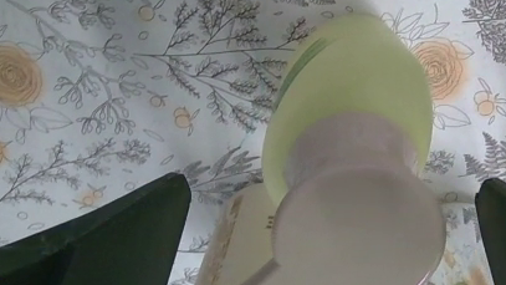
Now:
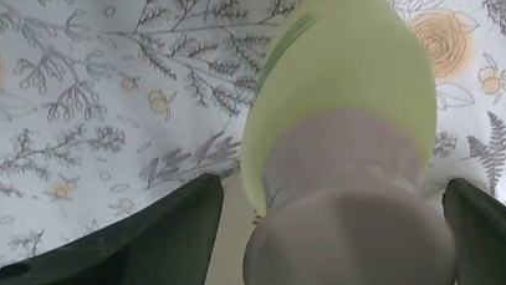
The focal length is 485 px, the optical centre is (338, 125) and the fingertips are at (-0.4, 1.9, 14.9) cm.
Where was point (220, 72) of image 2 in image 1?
[239, 92]
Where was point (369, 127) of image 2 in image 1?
[372, 129]
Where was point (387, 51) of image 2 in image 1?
[388, 70]
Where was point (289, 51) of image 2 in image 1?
[305, 68]
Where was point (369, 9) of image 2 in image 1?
[376, 34]
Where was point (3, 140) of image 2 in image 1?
[39, 150]
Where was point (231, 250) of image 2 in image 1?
[251, 234]
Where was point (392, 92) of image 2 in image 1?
[392, 104]
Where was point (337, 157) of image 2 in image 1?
[346, 151]
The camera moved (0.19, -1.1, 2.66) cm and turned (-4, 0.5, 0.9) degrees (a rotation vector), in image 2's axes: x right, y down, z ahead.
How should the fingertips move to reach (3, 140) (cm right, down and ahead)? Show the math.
Match in image 1: (39, 150)
Lens distortion: small
With the camera's turn undone = (39, 150) rotated by (4, -0.5, -0.9) degrees = (34, 121)
Shift in x = 34 − 3 = 31 px
Pixels from centre = 34 − 338 = -304 px
Depth = (focal length × move right − pixels from centre × move ahead) / shift = (485 × 0.19 − (-304) × 2.66) / 31 = (92.15 − (-808.64)) / 31 = 900.79 / 31 = 29.1 cm
Right of the camera ≈ -20.4 cm
Down from the camera ≈ 0.9 cm
From the fingertips = (right, down, depth) − fingertips = (-20.4, 0.9, 29.1) − (-0.4, 1.9, 14.9) = (-20.0, -1.0, 14.2) cm
Between the fingers? no
